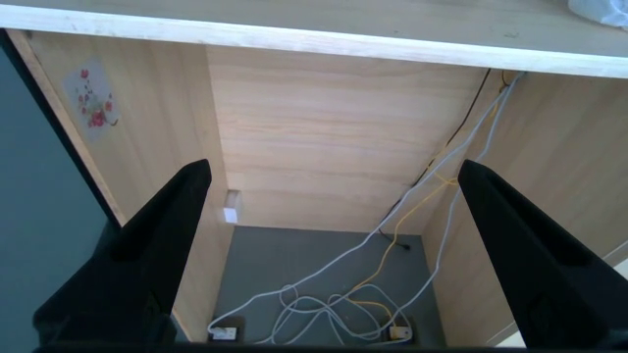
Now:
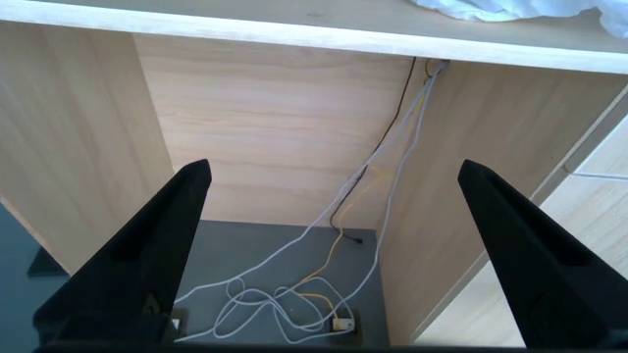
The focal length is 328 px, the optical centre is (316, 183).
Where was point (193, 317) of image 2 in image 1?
[250, 325]
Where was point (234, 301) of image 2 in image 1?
[289, 309]
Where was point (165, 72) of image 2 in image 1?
[233, 80]
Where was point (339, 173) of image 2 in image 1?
[394, 179]
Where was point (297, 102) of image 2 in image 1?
[363, 109]
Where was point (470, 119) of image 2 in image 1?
[565, 129]
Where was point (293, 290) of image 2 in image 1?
[347, 298]
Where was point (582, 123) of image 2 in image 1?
out of view
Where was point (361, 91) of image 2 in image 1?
[430, 98]
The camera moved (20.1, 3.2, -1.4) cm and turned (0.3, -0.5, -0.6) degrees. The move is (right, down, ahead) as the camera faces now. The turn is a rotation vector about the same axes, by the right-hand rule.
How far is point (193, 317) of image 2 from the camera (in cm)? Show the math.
Match in image 1: (250, 325)
Lens distortion: small
Without the rotation = (250, 325) rotated by (-0.3, 0.5, 0.6) degrees = (251, 326)
Parallax in x = 251 − 193 = 58 px
Pixels from centre = 251 − 316 = -65 px
Depth = (focal length × move right − pixels from centre × move ahead) / parallax = (328 × 20.1 − (-65) × (-1.4)) / 58 = (6592.8 − 91) / 58 = 6501.8 / 58 = 112.1 cm
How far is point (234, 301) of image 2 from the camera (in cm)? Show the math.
Match in image 1: (289, 309)
Lens distortion: small
Without the rotation = (289, 309) rotated by (-0.3, 0.5, 0.6) degrees = (290, 311)
Parallax in x = 290 − 234 = 56 px
Pixels from centre = 290 − 316 = -26 px
Depth = (focal length × move right − pixels from centre × move ahead) / parallax = (328 × 20.1 − (-26) × (-1.4)) / 56 = (6592.8 − 36.4) / 56 = 6556.4 / 56 = 117.1 cm
